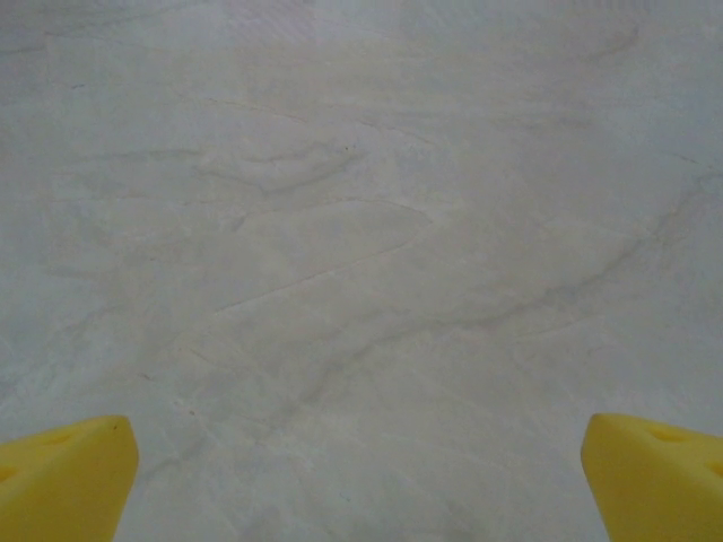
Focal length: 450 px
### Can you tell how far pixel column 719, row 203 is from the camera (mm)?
237 millimeters

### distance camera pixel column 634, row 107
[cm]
28.1 centimeters

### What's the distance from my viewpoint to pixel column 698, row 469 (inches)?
2.7 inches

